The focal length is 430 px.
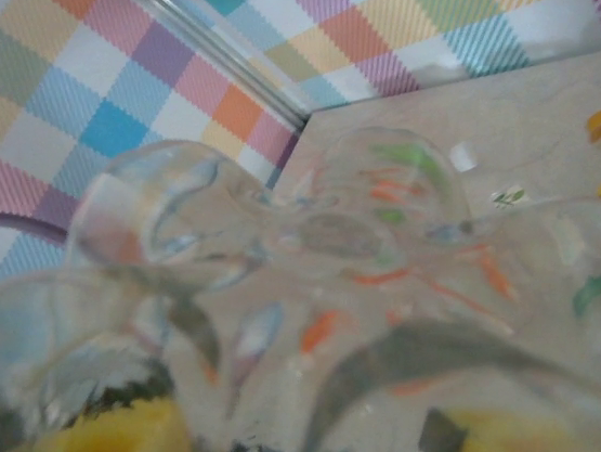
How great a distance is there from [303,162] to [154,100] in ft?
0.974

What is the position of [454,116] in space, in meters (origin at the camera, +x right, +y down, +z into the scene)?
(0.210, -0.149, 0.581)

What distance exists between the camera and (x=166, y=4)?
0.771 metres

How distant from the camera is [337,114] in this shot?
0.829 meters

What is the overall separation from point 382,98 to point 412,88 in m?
0.063

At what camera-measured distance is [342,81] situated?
30.14 inches

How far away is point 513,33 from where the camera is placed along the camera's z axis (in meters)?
0.505

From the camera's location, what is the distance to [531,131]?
0.474 meters

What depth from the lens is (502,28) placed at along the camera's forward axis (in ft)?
1.660

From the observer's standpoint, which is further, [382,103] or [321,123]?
[321,123]

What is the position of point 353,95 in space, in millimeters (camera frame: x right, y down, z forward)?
(98, -239, 789)

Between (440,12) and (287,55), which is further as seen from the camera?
(287,55)

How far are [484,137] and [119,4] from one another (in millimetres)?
643

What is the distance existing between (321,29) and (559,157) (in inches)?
15.98

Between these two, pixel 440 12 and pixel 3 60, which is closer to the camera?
pixel 440 12

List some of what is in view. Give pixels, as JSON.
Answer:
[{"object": "crushed clear bottle", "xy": [294, 262]}]

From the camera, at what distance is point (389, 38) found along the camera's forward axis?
24.13 inches

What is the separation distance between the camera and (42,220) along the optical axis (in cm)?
70.6
